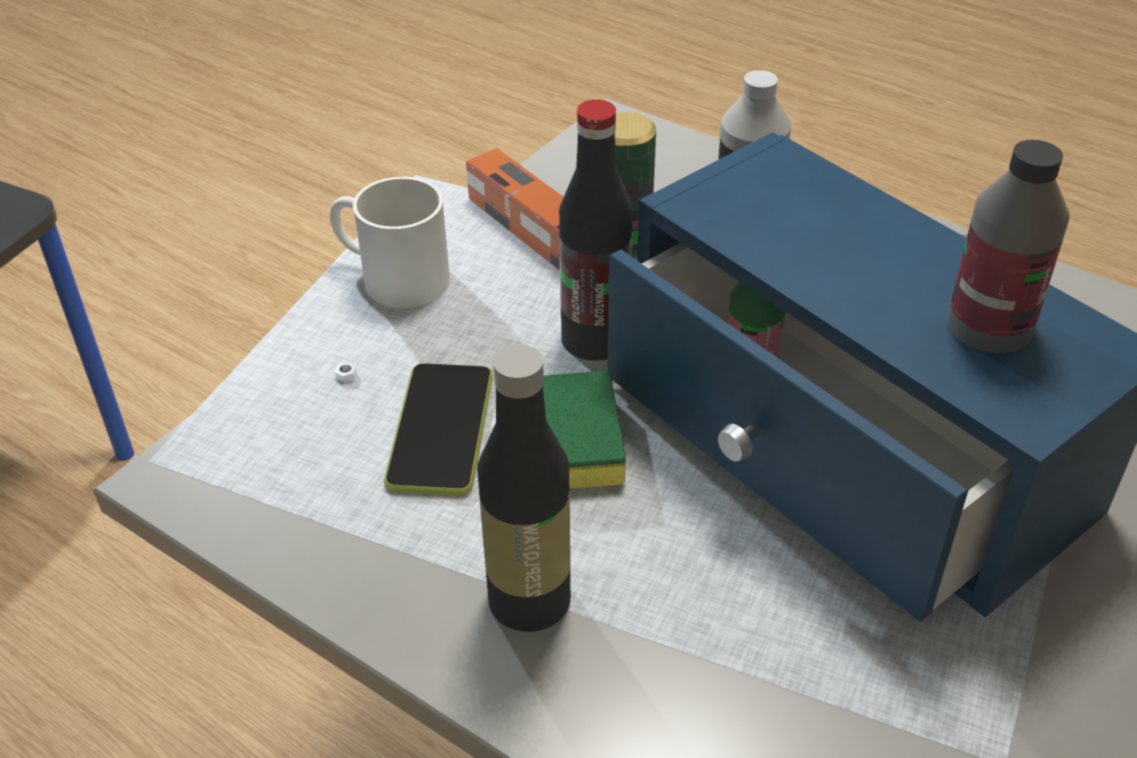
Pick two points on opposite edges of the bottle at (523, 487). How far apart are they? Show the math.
Physical size ~ 5.8 cm
Endpoints: (478, 489), (569, 486)
Apparent size = sqrt((569 - 478)**2 + (489 - 486)**2) = 91 px
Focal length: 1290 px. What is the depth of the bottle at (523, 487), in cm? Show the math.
Depth = focal length * physical size / apparent size = 1290 * 5.8 / 91 = 82.2 cm
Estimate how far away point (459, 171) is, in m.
2.520
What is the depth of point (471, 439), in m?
1.036
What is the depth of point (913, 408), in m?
1.032
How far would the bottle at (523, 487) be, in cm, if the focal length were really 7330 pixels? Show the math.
Depth = focal length * physical size / apparent size = 7330 * 5.8 / 91 = 467.2 cm
